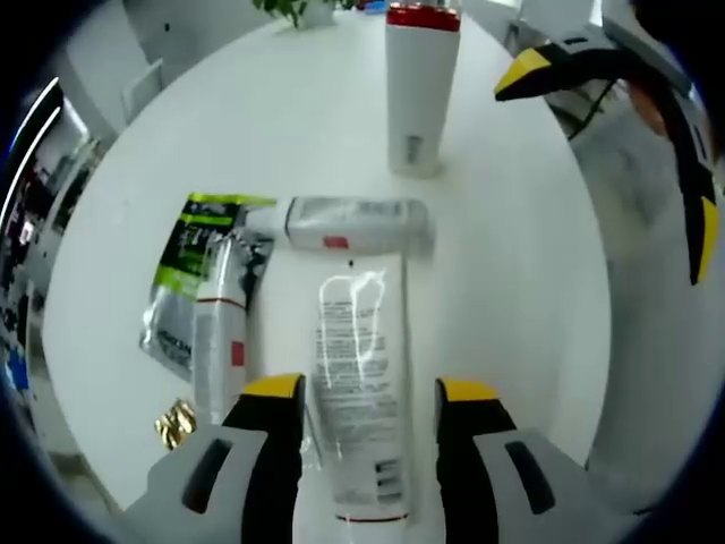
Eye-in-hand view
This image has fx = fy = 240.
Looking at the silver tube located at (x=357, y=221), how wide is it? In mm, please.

32mm

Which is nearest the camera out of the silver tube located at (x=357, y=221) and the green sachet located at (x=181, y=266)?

The silver tube

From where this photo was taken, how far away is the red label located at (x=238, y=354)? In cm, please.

12.3cm

